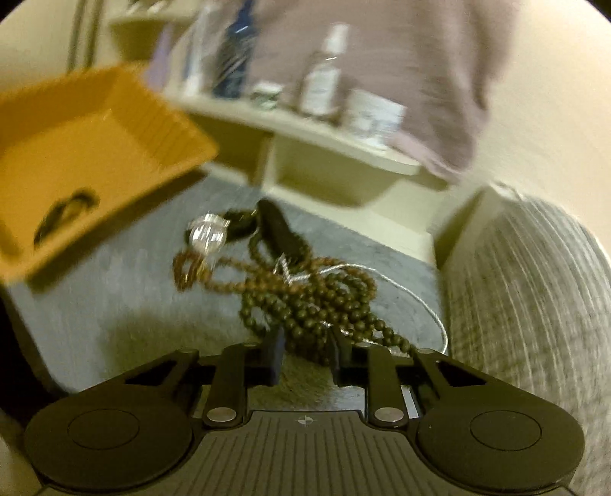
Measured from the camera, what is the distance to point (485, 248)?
25.5cm

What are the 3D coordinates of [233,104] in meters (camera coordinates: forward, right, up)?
(0.310, -0.089, 0.199)

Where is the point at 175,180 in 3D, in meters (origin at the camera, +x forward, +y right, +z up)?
(0.315, -0.158, 0.102)

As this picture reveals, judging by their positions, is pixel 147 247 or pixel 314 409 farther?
pixel 147 247

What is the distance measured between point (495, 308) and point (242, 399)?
21.8 cm

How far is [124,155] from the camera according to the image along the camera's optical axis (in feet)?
0.920

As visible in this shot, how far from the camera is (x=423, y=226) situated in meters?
0.394

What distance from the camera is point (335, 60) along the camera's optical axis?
10.49 inches

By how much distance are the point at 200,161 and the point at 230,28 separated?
0.651ft

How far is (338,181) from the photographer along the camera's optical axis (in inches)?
15.66

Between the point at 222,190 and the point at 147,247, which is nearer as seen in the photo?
the point at 147,247

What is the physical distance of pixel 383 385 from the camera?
6.8 centimetres

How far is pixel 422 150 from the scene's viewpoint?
319mm

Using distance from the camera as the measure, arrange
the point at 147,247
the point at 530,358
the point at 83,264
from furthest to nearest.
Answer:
the point at 147,247
the point at 83,264
the point at 530,358

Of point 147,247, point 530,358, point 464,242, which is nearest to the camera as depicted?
point 530,358

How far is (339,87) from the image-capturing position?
0.308 metres

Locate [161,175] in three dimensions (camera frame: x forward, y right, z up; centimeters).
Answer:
(23.5, -13.3, 8.2)

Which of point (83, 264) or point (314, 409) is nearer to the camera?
point (314, 409)

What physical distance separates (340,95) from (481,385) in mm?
351

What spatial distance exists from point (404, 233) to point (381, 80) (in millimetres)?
211

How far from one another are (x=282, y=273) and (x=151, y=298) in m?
0.107

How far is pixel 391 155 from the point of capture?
293 millimetres

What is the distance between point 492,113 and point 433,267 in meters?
0.244
